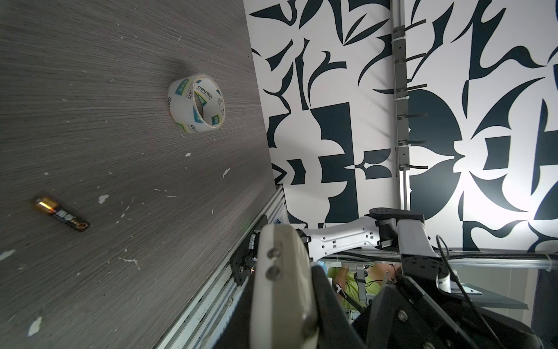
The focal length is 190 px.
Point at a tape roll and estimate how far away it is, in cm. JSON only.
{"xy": [190, 91], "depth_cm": 29.3}
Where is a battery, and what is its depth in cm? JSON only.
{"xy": [66, 220], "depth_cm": 18.0}
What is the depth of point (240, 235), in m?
0.477
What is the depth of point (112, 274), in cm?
21.7
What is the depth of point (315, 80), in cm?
67.3
